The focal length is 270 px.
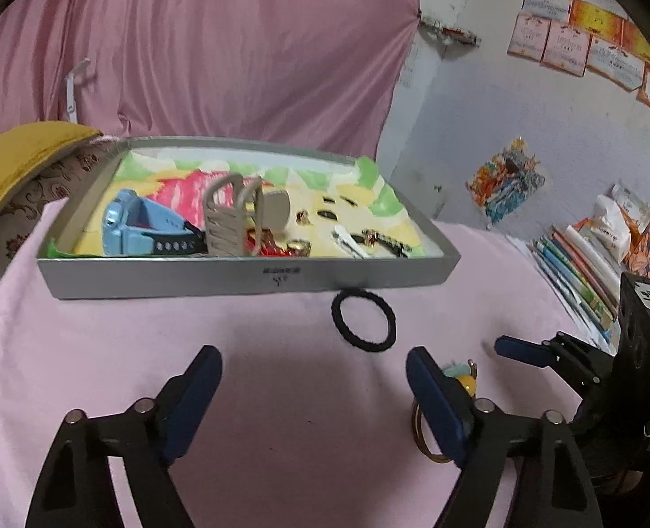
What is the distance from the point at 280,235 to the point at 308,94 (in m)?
1.137

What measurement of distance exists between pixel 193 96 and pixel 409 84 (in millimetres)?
1070

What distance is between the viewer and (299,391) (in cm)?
13.9

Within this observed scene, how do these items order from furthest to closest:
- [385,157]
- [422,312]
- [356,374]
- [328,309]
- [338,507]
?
[385,157]
[422,312]
[328,309]
[356,374]
[338,507]

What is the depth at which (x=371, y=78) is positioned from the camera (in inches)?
43.00

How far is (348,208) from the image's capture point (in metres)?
0.325

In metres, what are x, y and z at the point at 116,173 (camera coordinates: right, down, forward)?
(-0.239, -0.109, 0.236)

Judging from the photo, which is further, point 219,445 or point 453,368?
point 453,368

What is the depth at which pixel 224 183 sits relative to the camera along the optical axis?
0.163 m

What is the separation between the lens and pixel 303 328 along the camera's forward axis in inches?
6.77

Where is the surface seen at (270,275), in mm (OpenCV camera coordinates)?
(-34, 7, 168)

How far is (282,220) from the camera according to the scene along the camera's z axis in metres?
0.201

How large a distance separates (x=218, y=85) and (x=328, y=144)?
0.611 meters

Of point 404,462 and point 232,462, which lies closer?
point 232,462

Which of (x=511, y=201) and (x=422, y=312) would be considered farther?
(x=511, y=201)

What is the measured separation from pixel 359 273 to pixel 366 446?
11.8cm

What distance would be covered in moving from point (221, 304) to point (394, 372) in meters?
0.121

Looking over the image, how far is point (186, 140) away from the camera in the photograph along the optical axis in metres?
0.301

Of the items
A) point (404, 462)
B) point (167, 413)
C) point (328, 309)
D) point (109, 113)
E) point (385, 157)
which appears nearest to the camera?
point (167, 413)

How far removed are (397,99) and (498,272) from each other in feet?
4.146

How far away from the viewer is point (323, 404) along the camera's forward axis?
0.448 ft

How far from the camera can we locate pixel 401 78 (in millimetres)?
1150

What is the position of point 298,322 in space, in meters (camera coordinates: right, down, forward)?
(-0.017, 0.038, 0.174)
